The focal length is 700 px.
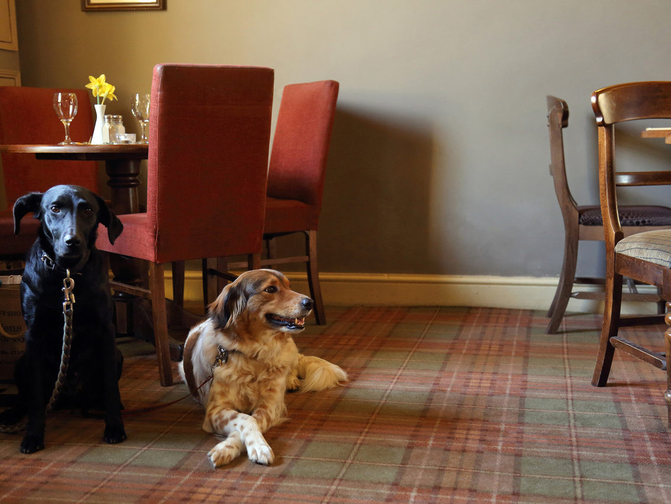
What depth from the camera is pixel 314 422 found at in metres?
2.20

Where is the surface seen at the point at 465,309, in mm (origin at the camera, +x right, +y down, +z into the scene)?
(706, 315, 3833)

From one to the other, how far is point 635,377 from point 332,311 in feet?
5.47

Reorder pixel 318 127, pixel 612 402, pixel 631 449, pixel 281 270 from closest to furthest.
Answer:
pixel 631 449 → pixel 612 402 → pixel 318 127 → pixel 281 270

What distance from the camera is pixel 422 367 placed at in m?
2.79

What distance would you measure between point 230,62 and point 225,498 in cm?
282

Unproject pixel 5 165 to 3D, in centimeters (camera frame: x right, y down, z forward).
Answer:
(-164, -43, 345)

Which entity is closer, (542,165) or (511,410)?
(511,410)

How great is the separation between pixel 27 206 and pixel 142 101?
134 centimetres

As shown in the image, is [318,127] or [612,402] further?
[318,127]

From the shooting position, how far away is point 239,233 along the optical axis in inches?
104

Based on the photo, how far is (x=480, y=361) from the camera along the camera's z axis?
112 inches

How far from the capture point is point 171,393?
8.17 feet

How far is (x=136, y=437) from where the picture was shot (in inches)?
82.1

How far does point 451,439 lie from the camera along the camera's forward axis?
2.05 m

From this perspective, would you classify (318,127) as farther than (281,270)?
No

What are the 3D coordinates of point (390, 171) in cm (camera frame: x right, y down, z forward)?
(31, -45, 387)

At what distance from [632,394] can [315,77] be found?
2349mm

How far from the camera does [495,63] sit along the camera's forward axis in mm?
3675

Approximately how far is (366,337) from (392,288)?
732mm

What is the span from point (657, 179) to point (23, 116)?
2.92 m

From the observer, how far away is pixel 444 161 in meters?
3.81

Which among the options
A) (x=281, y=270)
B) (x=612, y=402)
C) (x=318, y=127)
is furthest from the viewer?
(x=281, y=270)
